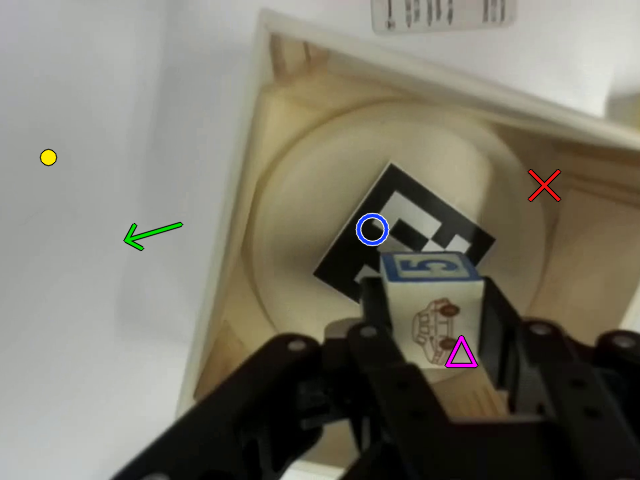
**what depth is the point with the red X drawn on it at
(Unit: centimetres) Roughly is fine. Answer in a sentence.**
Its depth is about 18 cm.

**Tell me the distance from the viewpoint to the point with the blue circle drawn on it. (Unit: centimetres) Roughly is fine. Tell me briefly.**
About 19 cm.

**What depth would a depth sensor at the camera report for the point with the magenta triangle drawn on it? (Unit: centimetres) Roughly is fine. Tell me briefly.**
Around 15 cm.

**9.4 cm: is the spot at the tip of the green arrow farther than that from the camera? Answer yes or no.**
Yes

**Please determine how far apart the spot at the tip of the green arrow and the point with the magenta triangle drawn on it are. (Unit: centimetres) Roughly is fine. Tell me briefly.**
13 cm

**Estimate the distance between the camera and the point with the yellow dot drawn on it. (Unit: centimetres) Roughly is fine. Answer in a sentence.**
The depth is 19 cm.

